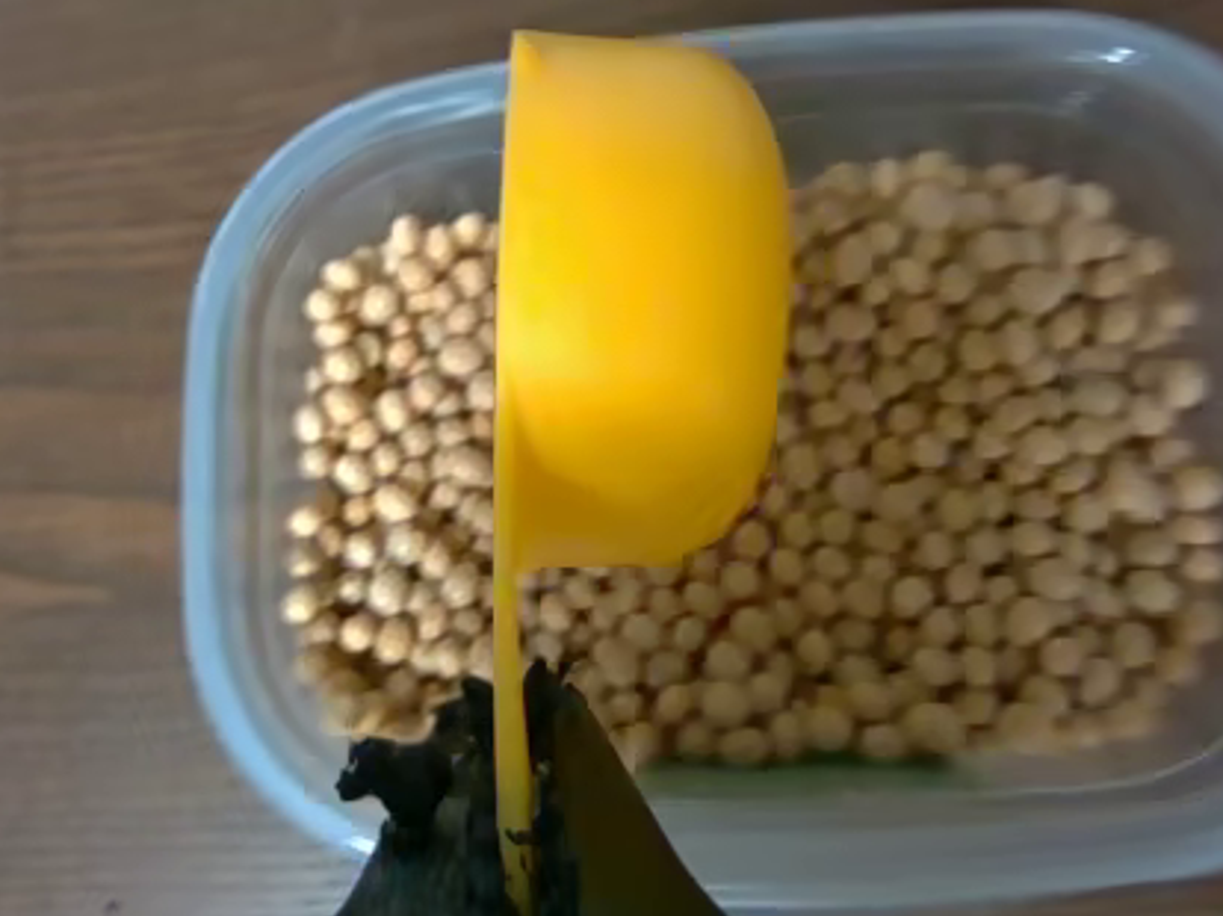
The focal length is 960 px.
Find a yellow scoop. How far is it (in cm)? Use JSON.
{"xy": [642, 350], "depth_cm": 9.6}
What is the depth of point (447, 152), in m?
0.149
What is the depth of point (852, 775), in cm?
13.7
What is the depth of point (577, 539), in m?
0.105
